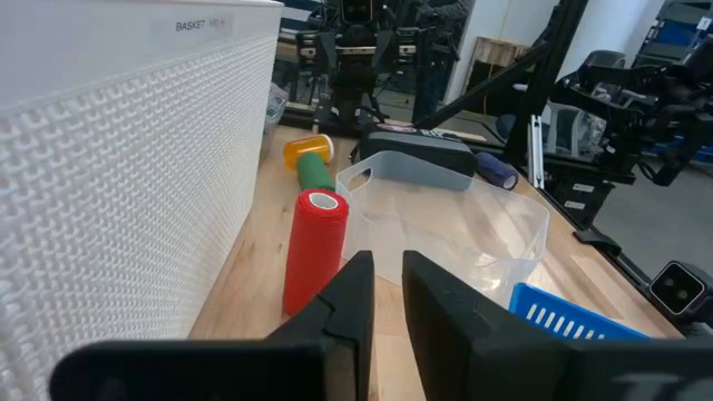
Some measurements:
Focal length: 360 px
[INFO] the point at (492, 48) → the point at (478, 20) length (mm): 401
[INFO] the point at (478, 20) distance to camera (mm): 4575
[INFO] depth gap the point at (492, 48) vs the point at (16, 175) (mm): 4621
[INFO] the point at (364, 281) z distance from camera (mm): 83
